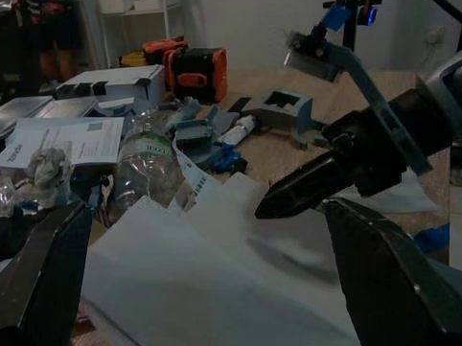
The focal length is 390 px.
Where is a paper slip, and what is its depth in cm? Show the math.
Pixel: (90, 139)
Endpoints: (6, 144), (118, 142)
Size in pixels = sqrt((118 - 6)^2 + (144 - 142)^2) = 112 px
Real size ≈ 13.5 cm
Distance = focal length * real size / size in pixels = 390 * 13.5 / 112 = 47.0 cm
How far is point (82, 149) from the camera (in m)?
0.434
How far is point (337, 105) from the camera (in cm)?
56.9
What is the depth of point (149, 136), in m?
0.430
